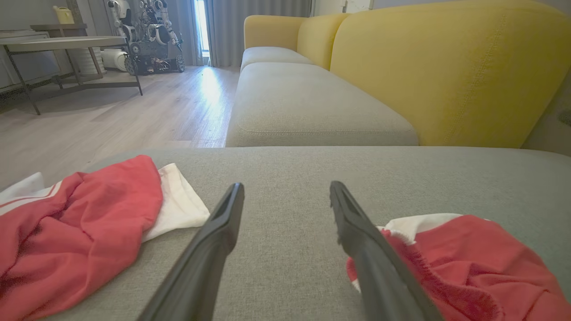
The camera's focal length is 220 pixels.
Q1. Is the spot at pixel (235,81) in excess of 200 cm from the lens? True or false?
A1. True

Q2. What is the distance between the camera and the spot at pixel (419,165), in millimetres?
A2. 361 mm

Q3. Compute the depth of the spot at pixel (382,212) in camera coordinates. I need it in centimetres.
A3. 25.8 cm

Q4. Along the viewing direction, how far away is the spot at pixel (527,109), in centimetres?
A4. 56.6 cm

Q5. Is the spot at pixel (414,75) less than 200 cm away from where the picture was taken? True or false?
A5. True

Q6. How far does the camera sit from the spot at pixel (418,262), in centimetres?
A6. 15.9 cm

